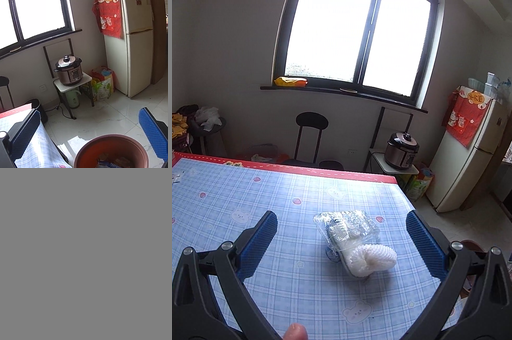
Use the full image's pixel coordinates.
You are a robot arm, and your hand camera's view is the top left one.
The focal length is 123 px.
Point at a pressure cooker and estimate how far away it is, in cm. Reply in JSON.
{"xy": [69, 70], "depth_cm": 120.8}
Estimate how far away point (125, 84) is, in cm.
155.3
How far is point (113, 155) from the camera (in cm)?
44.5
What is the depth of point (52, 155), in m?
0.356
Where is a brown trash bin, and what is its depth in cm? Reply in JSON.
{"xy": [111, 166], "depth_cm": 35.8}
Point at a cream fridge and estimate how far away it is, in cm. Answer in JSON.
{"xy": [131, 41], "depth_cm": 120.9}
